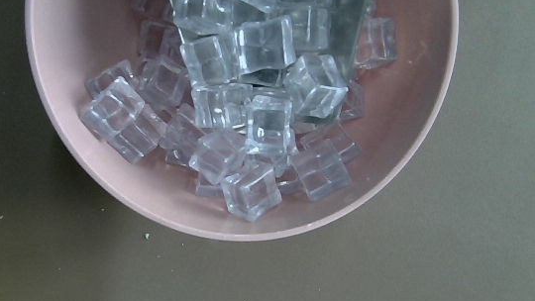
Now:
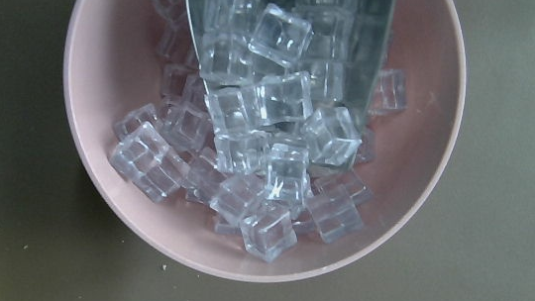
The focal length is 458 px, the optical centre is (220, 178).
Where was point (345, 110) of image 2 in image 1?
[330, 58]
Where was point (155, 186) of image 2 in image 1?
[131, 147]
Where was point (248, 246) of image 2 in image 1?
[230, 206]
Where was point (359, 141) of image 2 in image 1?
[345, 89]
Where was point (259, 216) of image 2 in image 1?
[241, 174]
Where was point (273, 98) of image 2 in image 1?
[253, 44]
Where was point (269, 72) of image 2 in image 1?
[250, 21]
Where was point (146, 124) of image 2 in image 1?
[118, 78]
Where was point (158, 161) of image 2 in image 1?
[132, 118]
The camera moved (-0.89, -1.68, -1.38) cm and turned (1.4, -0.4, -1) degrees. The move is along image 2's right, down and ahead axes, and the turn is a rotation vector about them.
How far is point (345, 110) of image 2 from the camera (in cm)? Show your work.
In image 1: (330, 58)
Lens distortion: small
With the camera's turn undone = (330, 58) rotated by (-1.4, 0.4, 1) degrees = (335, 72)
Disparity in y = 72 - 110 = -38 px
Pixels from centre = 72 - 178 = -106 px
Depth = (focal length * move down - pixels from centre * move ahead) / disparity = (458 * (-1.68) - (-106) * (-1.38)) / (-38) = (-769.44 - 146.28) / (-38) = -915.72 / (-38) = 24.1 cm
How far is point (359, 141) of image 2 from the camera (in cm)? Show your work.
In image 1: (345, 89)
Lens distortion: small
With the camera's turn undone = (345, 89) rotated by (-1.4, 0.4, 1) degrees = (349, 103)
Disparity in y = 103 - 141 = -38 px
Pixels from centre = 103 - 178 = -75 px
Depth = (focal length * move down - pixels from centre * move ahead) / disparity = (458 * (-1.68) - (-75) * (-1.38)) / (-38) = (-769.44 - 103.5) / (-38) = -872.94 / (-38) = 23.0 cm
